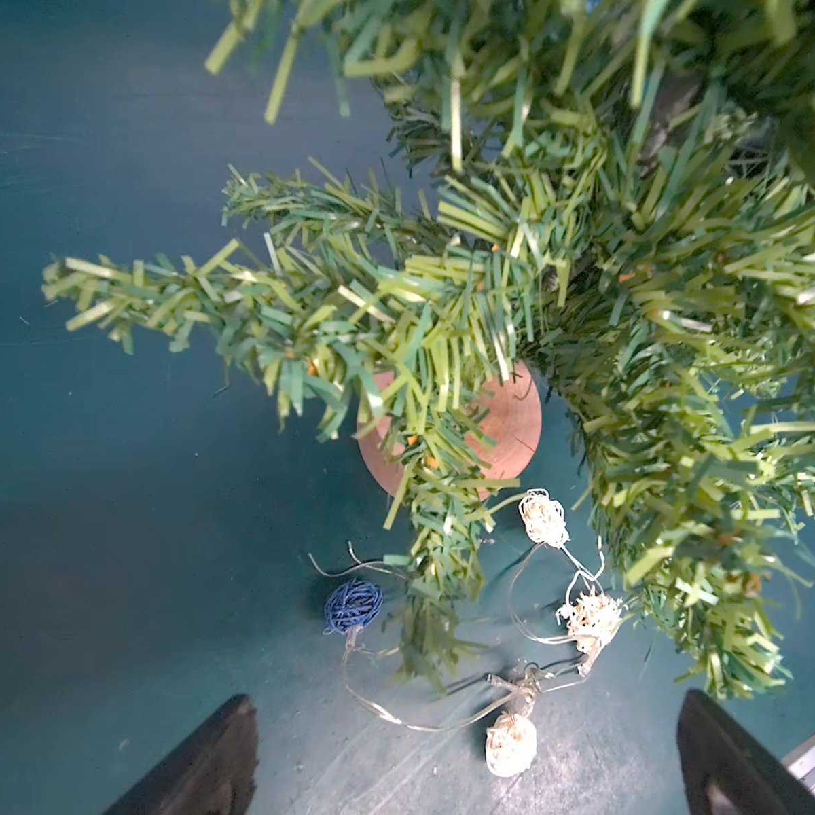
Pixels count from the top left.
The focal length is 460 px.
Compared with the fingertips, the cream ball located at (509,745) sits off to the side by 0.9 inches right.
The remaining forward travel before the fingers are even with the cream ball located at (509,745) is 3.5 inches.
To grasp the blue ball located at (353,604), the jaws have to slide left.
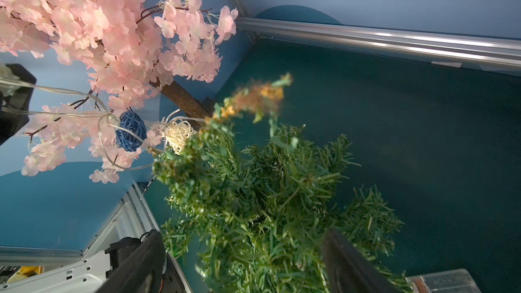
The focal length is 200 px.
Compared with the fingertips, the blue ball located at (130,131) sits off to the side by 8.7 inches left.
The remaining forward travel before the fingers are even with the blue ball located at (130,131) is 11.5 inches.
